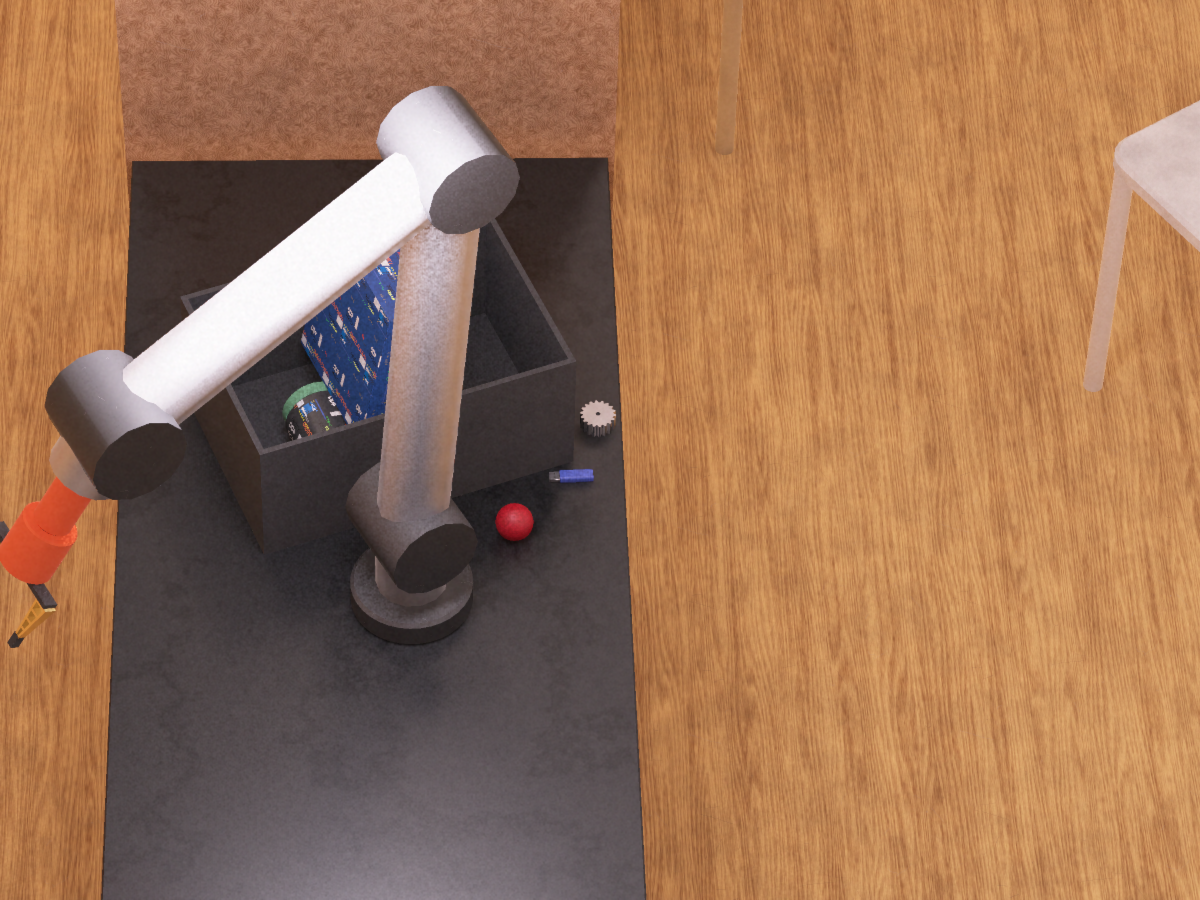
The camera sees point 570,365 at a depth of 17.6 ft.
From the camera's viewpoint, the closer of the gear at 597,419 and point 1058,37 is the gear at 597,419.
Measured from the camera, the farther of point 646,434 and the ball at 514,522 is point 646,434.
The camera is separated from point 591,410 by 18.1 ft.
The range from the camera to the plug at 571,476 is 17.9 ft.
In camera coordinates, point 314,351 has a depth of 18.0 ft.
For point 620,563 versus point 805,17, closer to the camera is point 620,563.
The distance from the plug at 571,476 to the gear at 597,419 is 0.3 ft.
